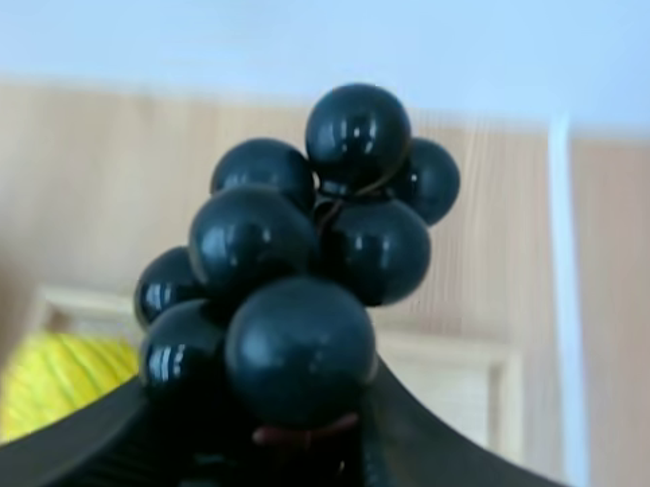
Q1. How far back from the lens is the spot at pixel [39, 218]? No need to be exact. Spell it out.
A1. Thirty-four centimetres

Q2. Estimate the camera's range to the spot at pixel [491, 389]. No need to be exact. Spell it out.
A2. Twenty-nine centimetres

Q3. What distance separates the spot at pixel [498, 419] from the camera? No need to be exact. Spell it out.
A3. Twenty-eight centimetres

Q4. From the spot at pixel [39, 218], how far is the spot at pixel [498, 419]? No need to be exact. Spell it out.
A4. Thirty-one centimetres

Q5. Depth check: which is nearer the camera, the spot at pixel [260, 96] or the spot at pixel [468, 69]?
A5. The spot at pixel [468, 69]

